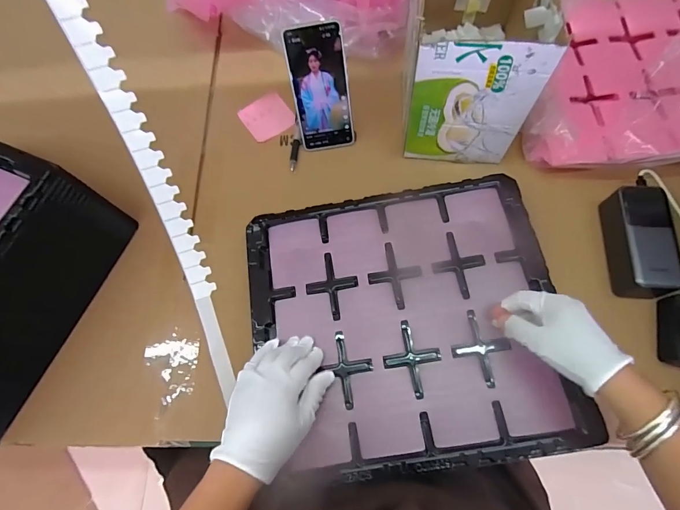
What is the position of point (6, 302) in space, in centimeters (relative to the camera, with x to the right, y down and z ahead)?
(-38.7, 5.5, 42.9)

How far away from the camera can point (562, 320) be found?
36.7 cm

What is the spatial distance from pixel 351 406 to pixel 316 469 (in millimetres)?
76

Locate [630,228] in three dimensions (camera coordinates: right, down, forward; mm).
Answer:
(350, -32, 446)

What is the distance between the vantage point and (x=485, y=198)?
0.500 m

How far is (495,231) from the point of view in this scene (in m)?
0.486

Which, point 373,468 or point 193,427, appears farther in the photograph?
point 193,427

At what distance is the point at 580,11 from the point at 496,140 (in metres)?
0.292

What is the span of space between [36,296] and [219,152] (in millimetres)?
314

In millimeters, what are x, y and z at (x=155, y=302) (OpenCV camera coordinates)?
(-300, 78, 604)

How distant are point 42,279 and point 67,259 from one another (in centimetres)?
3.6

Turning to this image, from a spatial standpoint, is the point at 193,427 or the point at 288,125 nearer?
the point at 193,427

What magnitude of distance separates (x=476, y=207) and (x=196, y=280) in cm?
37.4

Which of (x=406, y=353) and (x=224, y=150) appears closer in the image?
(x=406, y=353)

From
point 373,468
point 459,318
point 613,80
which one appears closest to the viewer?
point 373,468

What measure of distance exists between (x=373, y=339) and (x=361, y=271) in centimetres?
8.8

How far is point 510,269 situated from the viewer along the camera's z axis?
467 millimetres

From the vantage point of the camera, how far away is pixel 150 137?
15.54 inches

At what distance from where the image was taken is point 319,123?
0.548 metres

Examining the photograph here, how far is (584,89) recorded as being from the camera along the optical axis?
20.80 inches

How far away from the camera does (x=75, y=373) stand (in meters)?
0.533

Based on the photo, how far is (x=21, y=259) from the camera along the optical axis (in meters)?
0.426

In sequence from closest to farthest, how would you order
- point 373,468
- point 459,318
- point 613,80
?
point 373,468 < point 459,318 < point 613,80
